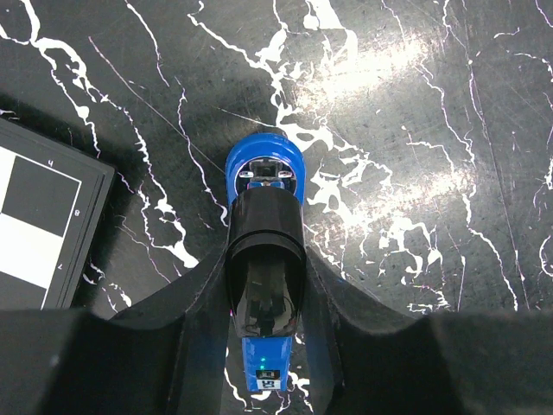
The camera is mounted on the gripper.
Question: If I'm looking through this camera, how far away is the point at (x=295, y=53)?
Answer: 0.181 m

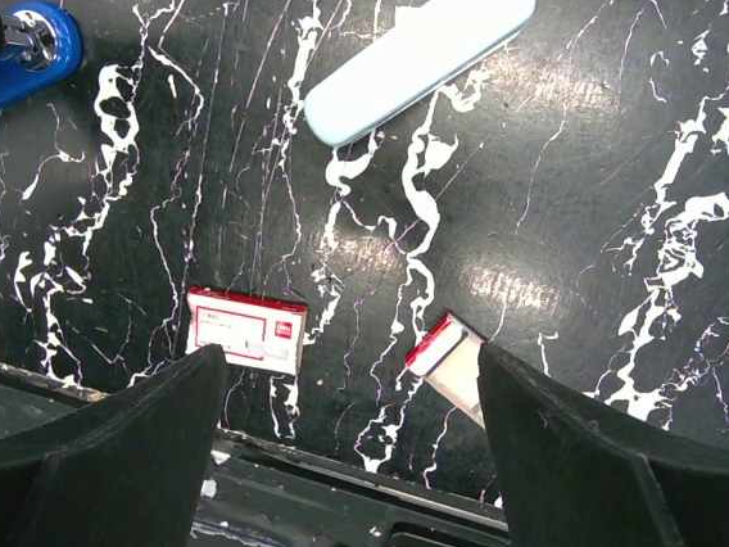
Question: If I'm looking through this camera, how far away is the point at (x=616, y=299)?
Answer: 0.271 m

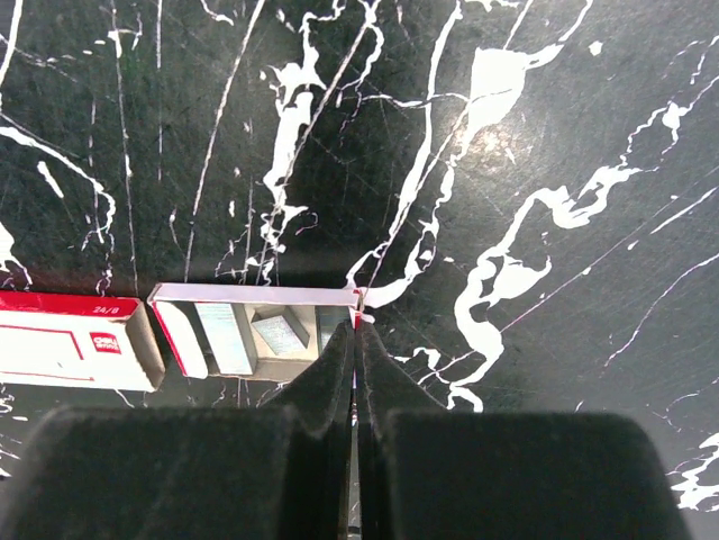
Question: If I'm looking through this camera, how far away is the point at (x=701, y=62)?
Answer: 0.100 m

